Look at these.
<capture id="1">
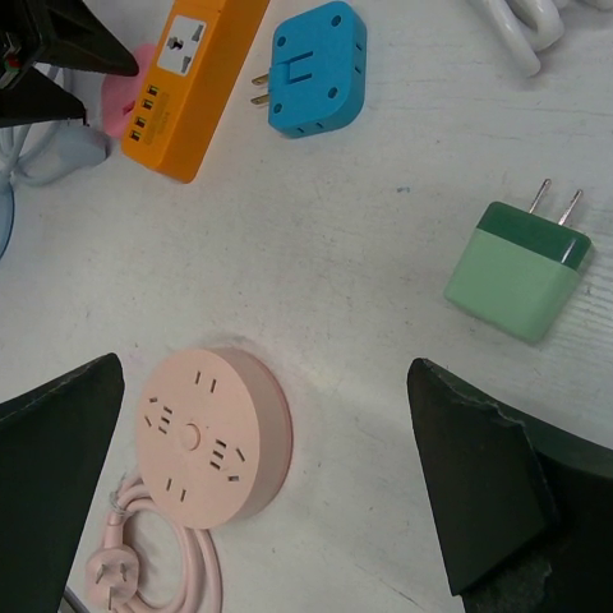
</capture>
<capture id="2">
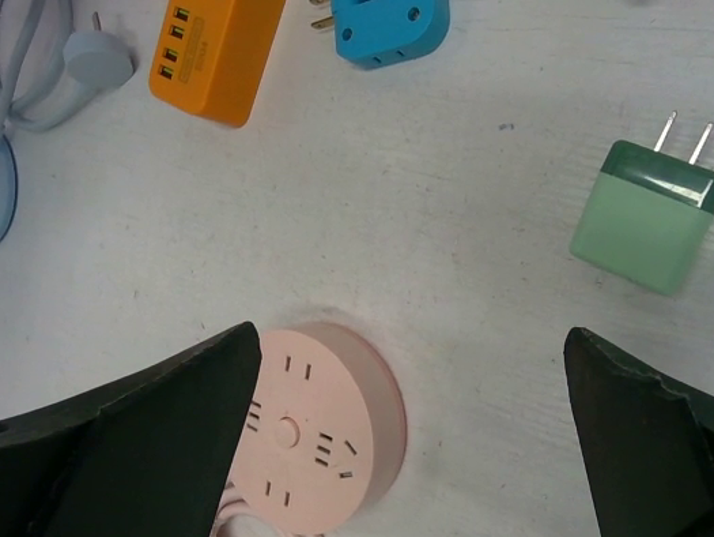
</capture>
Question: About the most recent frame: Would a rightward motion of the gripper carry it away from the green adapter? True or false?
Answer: False.

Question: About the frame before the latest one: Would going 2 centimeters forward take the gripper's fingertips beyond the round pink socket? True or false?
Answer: False.

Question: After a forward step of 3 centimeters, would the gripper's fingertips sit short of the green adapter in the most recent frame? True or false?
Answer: True.

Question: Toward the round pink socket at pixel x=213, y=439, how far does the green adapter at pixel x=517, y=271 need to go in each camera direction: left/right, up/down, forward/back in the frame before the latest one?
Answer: Left: 12.8 centimeters, down: 8.5 centimeters, forward: 8.1 centimeters.

